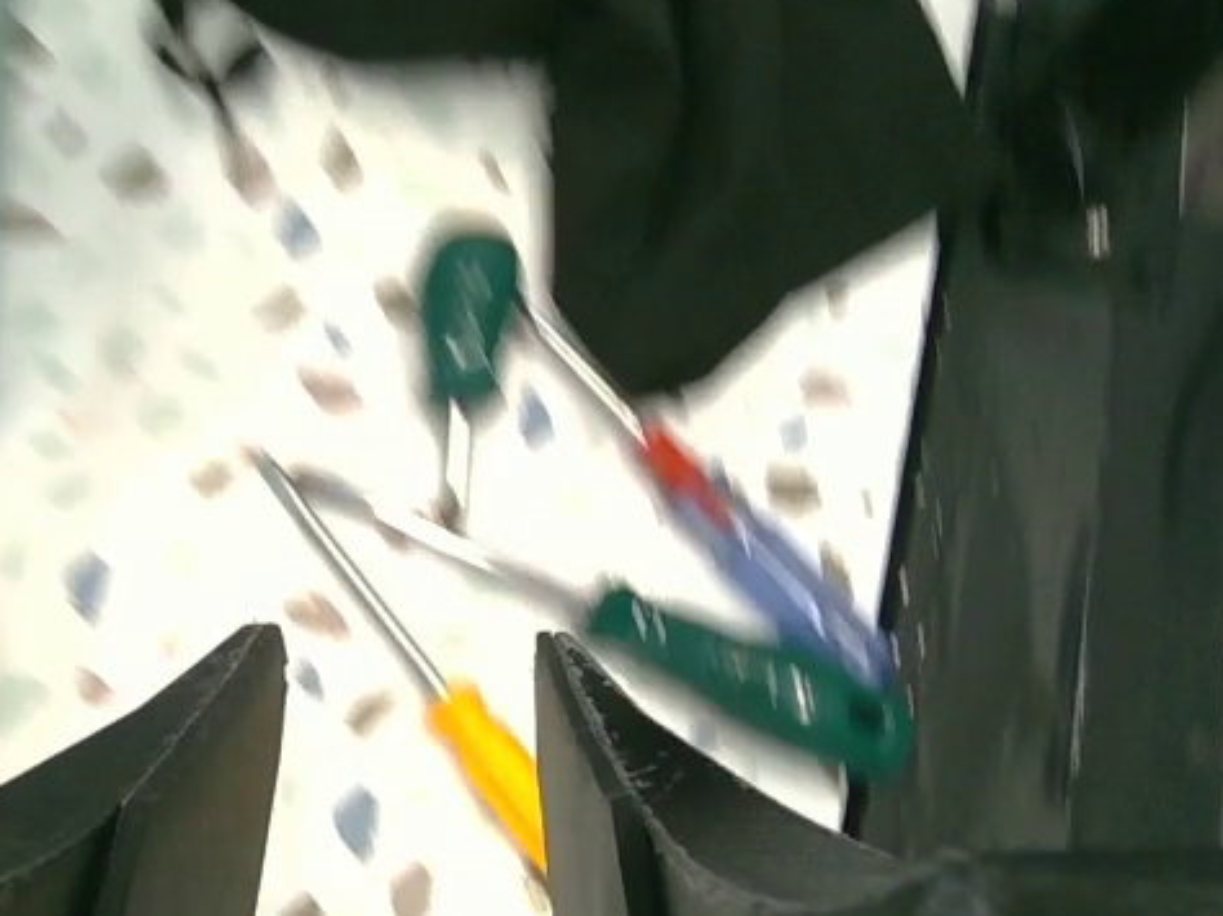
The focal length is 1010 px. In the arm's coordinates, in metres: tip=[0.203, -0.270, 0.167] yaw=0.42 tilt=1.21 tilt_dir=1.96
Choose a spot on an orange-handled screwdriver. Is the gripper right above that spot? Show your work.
Orange-handled screwdriver: pixel (486, 767)
Where the gripper would land: (382, 756)
Offset right in the picture ≈ 0.028 m
Offset up in the picture ≈ -0.004 m
Picture right, in the arm's axes = (cos(yaw), sin(yaw)) = (cos(0.42), sin(0.42)) = (0.913, 0.408)
Picture up, in the arm's axes = (-sin(yaw), cos(yaw)) = (-0.408, 0.913)
Move = offset right × picture right + offset up × picture up = 0.028 × (0.913, 0.408) + (-0.004) × (-0.408, 0.913) = (0.027, 0.008) m
New position = tip + move = (0.203, -0.270) + (0.027, 0.008) = (0.230, -0.262) m
Length of the move = √(0.027² + 0.008²) = 0.028 m
Lined up (within 0.02 m)? 0.028 ≥ 0.02, so no
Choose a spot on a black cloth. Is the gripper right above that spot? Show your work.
Black cloth: pixel (654, 65)
Where the gripper would land: (382, 756)
Offset right in the picture ≈ 0.083 m
Offset up in the picture ≈ 0.217 m
Picture right, in the arm's axes = (cos(yaw), sin(yaw)) = (cos(0.42), sin(0.42)) = (0.913, 0.408)
Picture up, in the arm's axes = (-sin(yaw), cos(yaw)) = (-0.408, 0.913)
Move = offset right × picture right + offset up × picture up = 0.083 × (0.913, 0.408) + 0.217 × (-0.408, 0.913) = (-0.013, 0.232) m
New position = tip + move = (0.203, -0.270) + (-0.013, 0.232) = (0.190, -0.038) m
Length of the move = √((-0.013)² + 0.232²) = 0.232 m
Lined up (within 0.02 m)? 0.232 ≥ 0.02, so no
